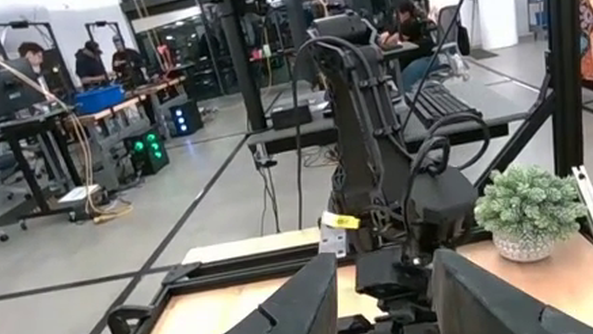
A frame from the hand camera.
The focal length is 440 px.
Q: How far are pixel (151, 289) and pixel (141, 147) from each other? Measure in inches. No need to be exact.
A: 107 in
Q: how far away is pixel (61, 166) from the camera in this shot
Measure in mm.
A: 4494 mm
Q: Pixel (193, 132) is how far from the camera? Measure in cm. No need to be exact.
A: 592 cm
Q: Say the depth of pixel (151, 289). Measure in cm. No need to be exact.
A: 264 cm
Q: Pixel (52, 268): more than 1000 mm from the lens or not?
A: Yes
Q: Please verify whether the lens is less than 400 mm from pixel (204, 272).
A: No
